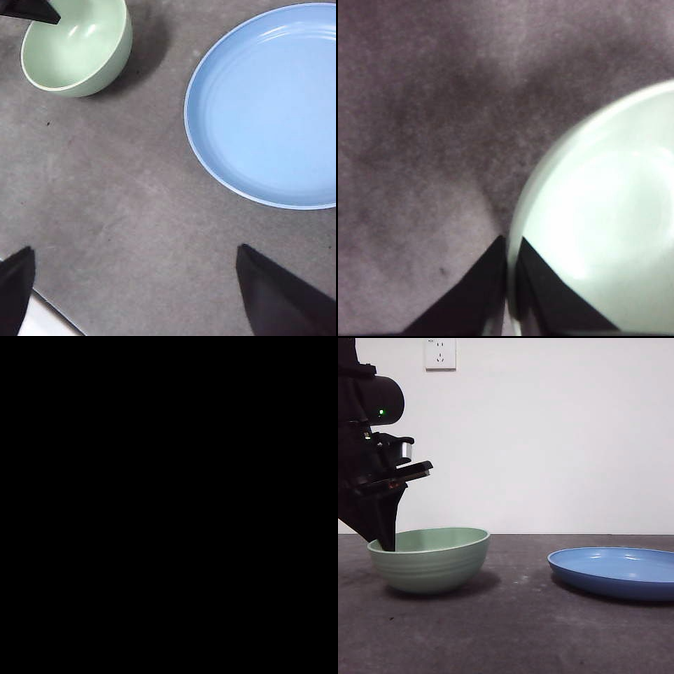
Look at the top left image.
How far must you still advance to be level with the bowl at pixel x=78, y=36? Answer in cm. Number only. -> 38.8
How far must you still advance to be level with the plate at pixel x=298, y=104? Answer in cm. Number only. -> 24.5
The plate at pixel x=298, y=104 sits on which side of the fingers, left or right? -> right
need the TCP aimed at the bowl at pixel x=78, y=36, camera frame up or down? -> up
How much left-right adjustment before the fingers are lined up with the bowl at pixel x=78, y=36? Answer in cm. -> left: 6.9
